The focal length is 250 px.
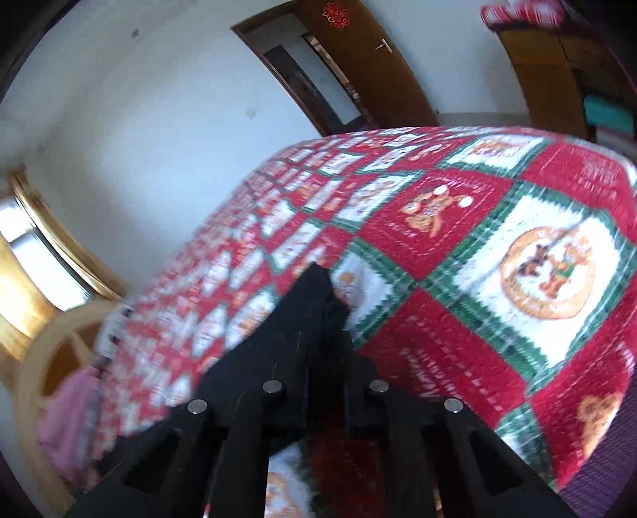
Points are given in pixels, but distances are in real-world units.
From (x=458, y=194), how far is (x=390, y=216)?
0.188ft

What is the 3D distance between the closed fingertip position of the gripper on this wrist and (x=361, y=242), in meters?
0.09

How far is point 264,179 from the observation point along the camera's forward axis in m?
0.98

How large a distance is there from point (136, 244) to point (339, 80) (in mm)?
3986

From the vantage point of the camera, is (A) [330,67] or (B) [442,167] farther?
(A) [330,67]

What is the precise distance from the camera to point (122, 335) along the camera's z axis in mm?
1088

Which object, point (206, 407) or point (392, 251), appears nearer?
point (206, 407)

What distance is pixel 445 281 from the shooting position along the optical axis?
0.11 meters

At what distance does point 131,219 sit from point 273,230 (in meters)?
2.31

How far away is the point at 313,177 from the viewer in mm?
572

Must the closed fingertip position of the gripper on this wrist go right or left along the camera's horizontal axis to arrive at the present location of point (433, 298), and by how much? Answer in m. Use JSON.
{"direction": "right", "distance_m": 0.052}

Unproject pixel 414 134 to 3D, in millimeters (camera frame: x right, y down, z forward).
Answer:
(187, -280, 409)

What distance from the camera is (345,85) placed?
11.000 ft

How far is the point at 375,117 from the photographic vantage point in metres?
2.58

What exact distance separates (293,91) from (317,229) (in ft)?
8.16

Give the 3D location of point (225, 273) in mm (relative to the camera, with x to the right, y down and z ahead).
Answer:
(-208, -1, 505)

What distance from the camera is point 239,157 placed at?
6.915ft

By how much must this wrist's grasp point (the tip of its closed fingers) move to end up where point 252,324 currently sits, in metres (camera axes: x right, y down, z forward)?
(-0.079, 0.020, 0.134)

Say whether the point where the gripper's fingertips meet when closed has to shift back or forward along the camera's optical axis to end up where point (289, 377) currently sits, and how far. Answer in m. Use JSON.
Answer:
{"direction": "back", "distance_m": 0.046}

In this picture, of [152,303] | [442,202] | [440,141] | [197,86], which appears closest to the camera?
[442,202]

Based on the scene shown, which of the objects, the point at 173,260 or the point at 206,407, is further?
the point at 173,260

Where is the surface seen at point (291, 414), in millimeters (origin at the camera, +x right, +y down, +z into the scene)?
(-9, 43, 66)

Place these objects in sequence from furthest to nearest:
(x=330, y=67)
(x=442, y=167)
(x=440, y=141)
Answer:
(x=330, y=67) → (x=440, y=141) → (x=442, y=167)

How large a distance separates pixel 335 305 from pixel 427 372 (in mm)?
69

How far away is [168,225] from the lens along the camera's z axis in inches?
81.68

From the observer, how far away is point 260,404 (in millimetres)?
66
